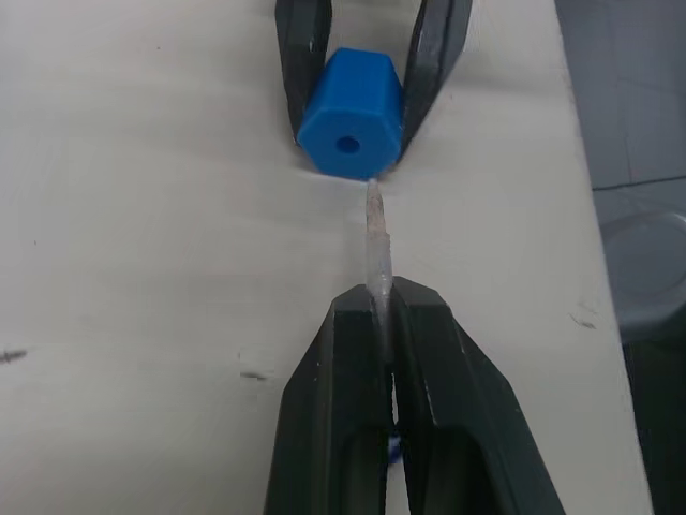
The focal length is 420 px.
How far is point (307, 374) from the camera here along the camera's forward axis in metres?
0.068

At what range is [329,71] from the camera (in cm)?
12.2

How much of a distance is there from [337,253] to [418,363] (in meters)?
0.060

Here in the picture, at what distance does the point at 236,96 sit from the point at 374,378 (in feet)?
0.386

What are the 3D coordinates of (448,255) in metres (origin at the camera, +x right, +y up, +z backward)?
(0.030, 0.000, -0.123)

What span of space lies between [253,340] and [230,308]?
1.1 centimetres

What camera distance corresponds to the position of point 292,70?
0.408ft

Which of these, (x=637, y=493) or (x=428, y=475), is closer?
(x=428, y=475)

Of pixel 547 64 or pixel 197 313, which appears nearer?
pixel 197 313

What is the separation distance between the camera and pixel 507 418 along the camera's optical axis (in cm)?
6.1

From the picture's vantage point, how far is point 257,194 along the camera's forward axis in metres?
0.128

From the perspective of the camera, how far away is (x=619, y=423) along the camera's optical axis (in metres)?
0.105

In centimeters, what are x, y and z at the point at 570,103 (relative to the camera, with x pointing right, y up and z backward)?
(8.6, 5.8, -15.8)

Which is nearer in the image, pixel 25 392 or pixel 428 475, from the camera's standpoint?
pixel 428 475

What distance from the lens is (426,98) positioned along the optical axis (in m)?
0.124

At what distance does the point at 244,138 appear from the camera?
138 mm

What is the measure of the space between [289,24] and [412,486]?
0.122 meters

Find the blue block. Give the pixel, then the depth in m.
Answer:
[351,128], 0.117 m
